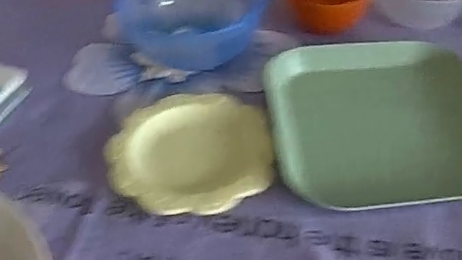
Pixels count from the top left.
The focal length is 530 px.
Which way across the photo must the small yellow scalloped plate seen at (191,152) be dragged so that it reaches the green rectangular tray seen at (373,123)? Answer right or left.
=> Right
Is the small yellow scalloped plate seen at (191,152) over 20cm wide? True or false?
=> False
